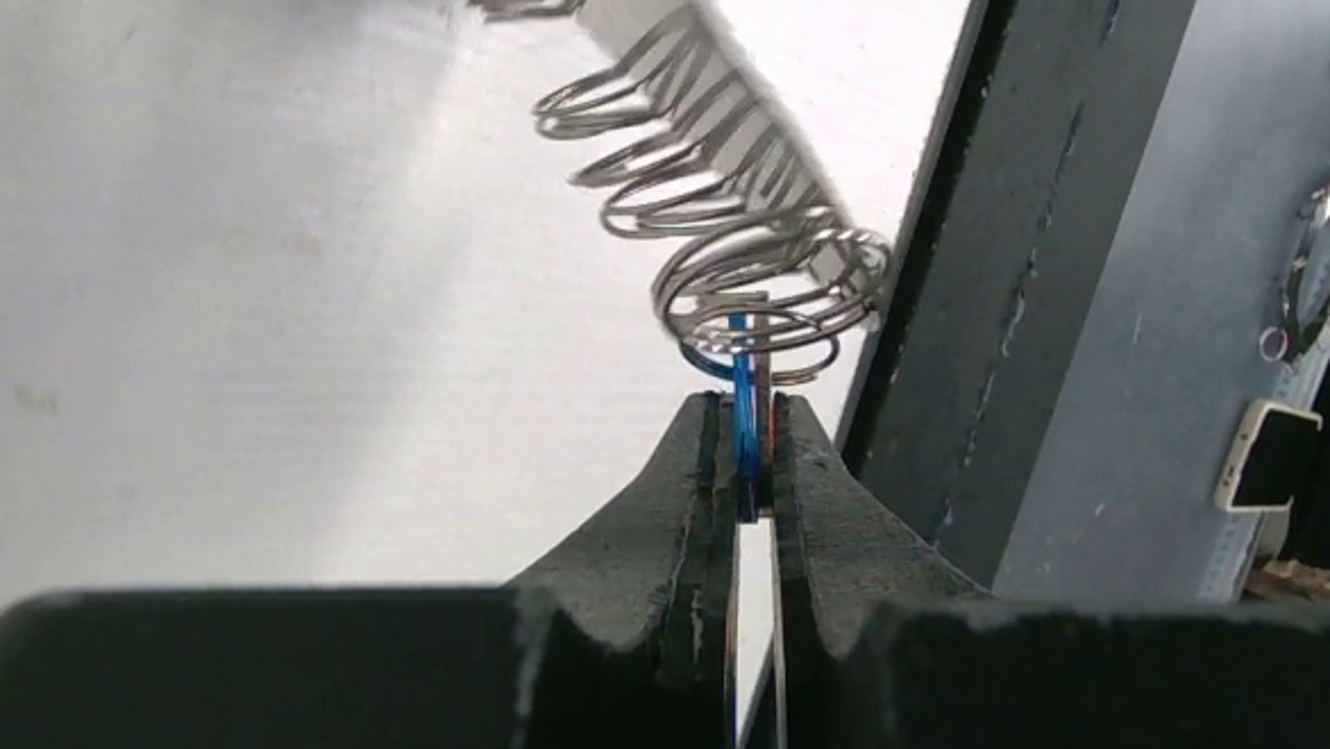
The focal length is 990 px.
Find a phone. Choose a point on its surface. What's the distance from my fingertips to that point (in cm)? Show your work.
Where the fingertips would meet: pixel (758, 417), depth ≈ 14.9 cm
Phone: pixel (1274, 450), depth ≈ 69.4 cm
Ahead = object depth − fingertip depth = 69.4 − 14.9 = 54.5 cm
Right of the fingertips ≈ 36.0 cm
Down from the fingertips ≈ 9.2 cm
Straight-line distance = √(ahead² + right² + down²) = √(54.5² + 36.0² + 9.2²) = 66.0 cm
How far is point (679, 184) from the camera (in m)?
0.261
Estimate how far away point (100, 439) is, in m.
0.182
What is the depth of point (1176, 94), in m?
0.453
